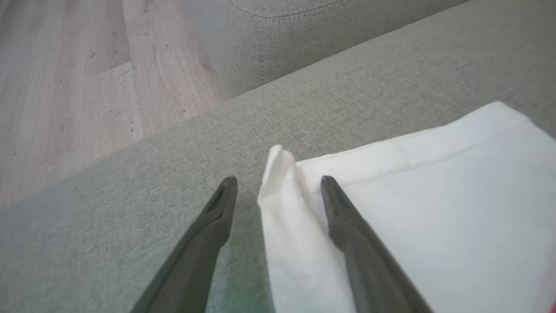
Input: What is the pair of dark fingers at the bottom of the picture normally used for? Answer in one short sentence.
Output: They are used to grasp and hold objects.
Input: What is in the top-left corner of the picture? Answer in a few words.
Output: wood-look flooring
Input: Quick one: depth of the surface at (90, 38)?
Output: Depth: 33.7 in.
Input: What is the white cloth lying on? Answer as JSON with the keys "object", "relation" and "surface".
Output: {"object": "white cloth", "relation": "on", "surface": "grey upholstered surface"}
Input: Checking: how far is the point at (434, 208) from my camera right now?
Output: I'd estimate 3.7 in.
